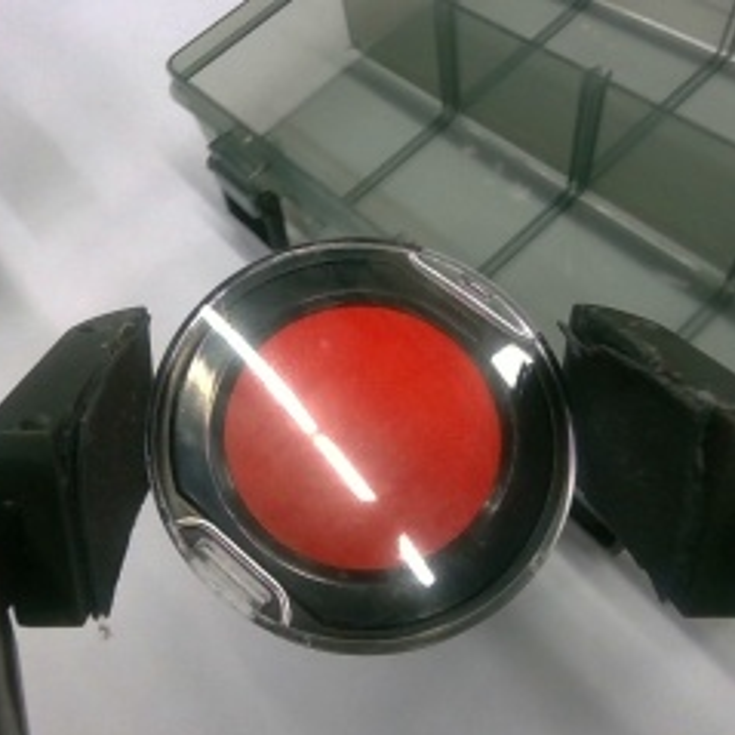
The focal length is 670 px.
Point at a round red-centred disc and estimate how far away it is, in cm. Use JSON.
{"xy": [364, 441], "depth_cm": 8.5}
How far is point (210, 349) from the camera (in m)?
0.090
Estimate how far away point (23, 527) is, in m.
0.069
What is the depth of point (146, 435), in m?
0.088
